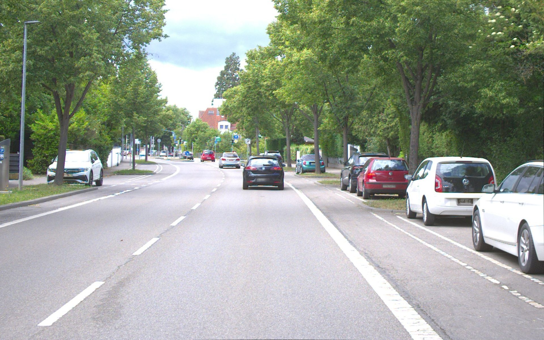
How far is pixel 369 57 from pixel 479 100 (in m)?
3.63

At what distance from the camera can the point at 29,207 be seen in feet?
85.0

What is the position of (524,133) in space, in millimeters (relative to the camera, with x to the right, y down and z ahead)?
(7949, -1032, 30364)

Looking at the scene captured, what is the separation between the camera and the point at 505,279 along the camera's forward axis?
12017 mm

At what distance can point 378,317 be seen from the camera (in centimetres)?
922

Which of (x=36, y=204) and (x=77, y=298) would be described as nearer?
(x=77, y=298)

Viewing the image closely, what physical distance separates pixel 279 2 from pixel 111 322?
1983 centimetres

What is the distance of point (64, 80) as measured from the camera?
127 ft

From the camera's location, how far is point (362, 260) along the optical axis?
1421 cm

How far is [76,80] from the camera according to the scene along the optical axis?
3593 centimetres

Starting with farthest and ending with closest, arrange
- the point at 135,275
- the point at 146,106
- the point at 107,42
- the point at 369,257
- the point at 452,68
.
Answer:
1. the point at 146,106
2. the point at 107,42
3. the point at 452,68
4. the point at 369,257
5. the point at 135,275

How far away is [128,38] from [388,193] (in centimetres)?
1217

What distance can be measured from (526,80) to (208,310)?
20629mm

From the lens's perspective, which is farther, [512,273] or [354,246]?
[354,246]

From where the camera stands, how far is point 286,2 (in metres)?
27.6

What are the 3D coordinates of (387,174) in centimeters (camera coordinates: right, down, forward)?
(388, 28, 3224)

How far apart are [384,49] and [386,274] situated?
14.0m

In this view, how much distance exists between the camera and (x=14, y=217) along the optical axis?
72.9ft

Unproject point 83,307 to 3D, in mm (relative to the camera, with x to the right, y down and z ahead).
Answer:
(-1843, 1384, 9569)

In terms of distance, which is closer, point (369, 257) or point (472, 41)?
point (369, 257)

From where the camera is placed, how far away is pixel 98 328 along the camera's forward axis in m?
8.40

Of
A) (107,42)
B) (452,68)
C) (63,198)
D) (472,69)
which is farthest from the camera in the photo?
(107,42)

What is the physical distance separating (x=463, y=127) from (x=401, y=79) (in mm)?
3922
